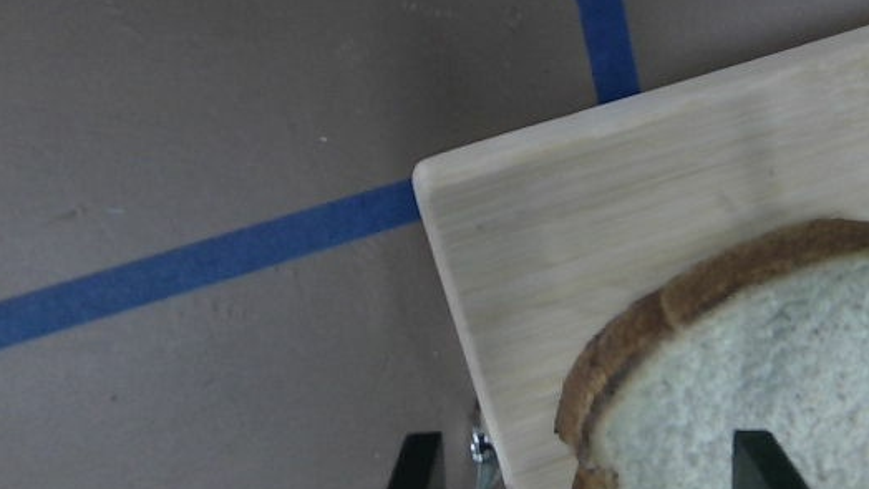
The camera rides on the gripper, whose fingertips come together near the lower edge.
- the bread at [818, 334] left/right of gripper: right
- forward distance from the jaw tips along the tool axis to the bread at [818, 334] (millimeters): 13
